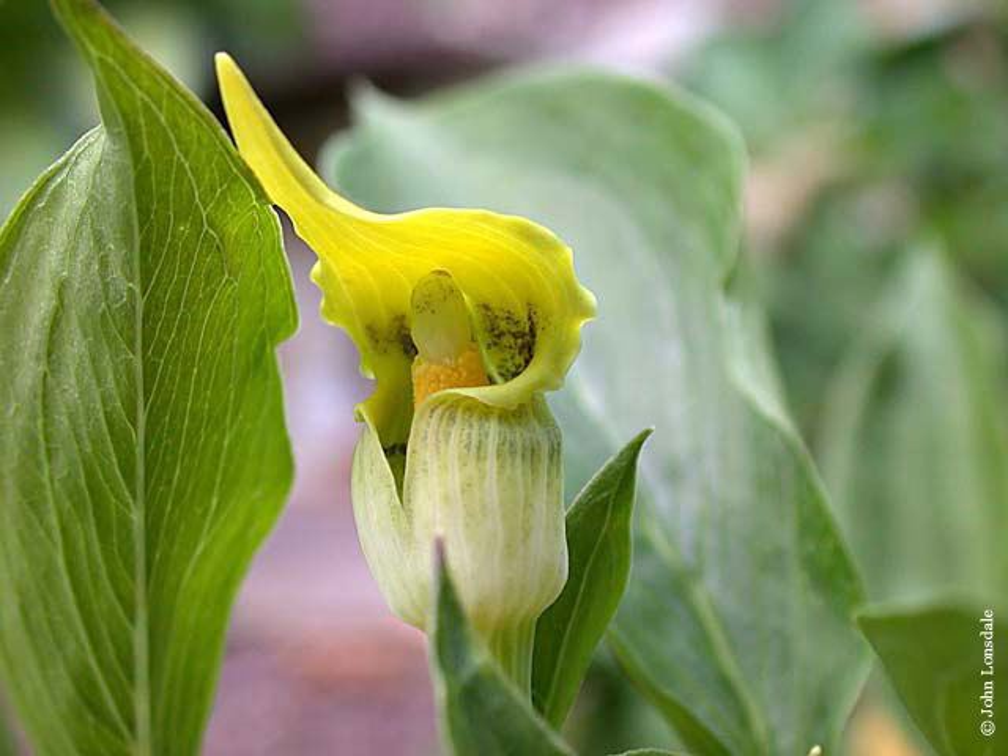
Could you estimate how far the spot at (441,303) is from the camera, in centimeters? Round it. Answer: 14 centimeters.
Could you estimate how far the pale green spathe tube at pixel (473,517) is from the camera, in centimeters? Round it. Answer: 13 centimeters.
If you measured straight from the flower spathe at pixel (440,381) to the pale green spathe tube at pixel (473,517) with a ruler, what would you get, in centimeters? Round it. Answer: 1 centimeter.
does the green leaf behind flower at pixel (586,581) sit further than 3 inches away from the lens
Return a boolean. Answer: True
